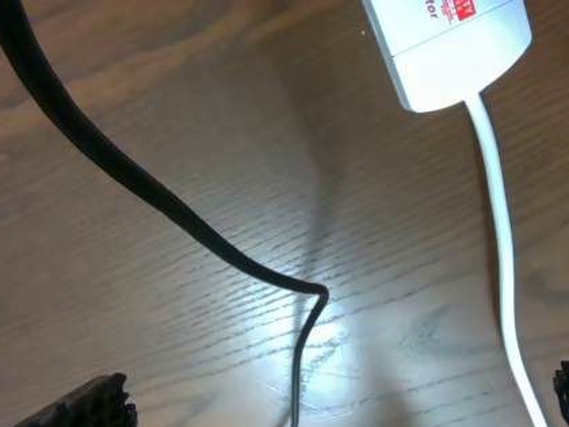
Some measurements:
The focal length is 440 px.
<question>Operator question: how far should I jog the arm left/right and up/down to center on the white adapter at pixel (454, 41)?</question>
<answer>0.054 m right and 0.072 m up</answer>
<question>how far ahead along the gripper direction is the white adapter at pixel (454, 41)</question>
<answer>approximately 0.139 m</answer>
